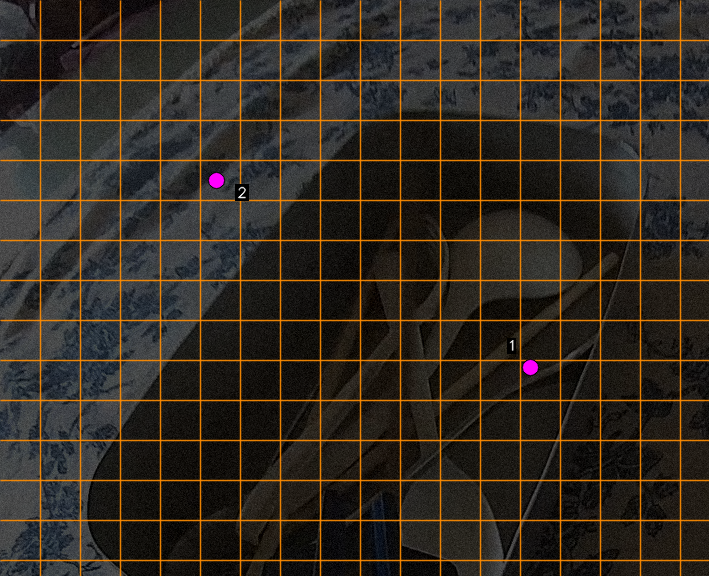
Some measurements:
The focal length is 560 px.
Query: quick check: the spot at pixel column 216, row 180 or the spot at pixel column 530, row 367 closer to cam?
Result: the spot at pixel column 530, row 367
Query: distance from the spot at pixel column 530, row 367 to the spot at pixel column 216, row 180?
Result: ~0.241 m
